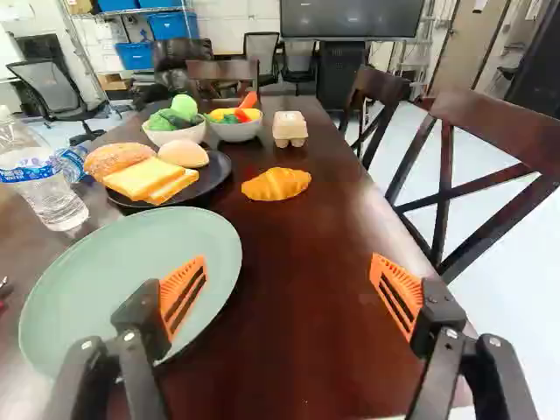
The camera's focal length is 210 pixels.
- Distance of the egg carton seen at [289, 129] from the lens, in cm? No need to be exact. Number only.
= 55
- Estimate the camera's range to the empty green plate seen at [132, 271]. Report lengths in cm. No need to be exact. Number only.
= 28
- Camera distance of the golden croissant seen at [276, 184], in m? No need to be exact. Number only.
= 0.38
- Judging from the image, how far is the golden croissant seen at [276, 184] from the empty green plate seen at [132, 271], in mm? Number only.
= 252
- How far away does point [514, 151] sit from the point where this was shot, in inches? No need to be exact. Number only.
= 14
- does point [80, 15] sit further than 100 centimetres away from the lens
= yes
